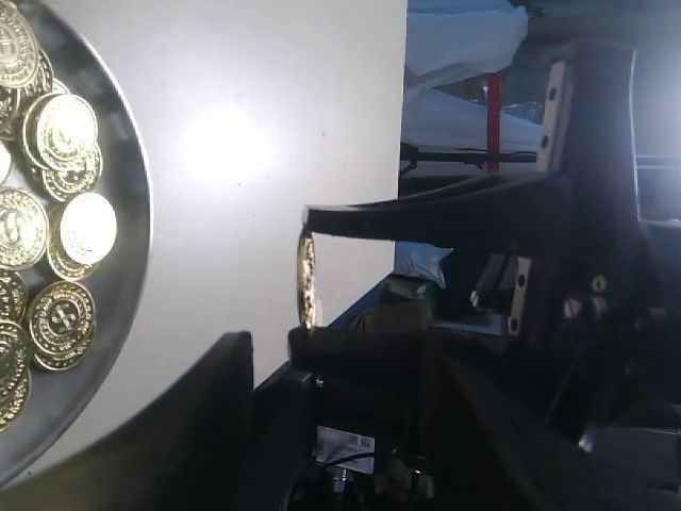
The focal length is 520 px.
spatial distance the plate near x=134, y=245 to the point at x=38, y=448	10.3 cm.
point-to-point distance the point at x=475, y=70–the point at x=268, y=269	162.9 cm.
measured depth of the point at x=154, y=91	30.4 cm.
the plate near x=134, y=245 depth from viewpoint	27.9 cm.
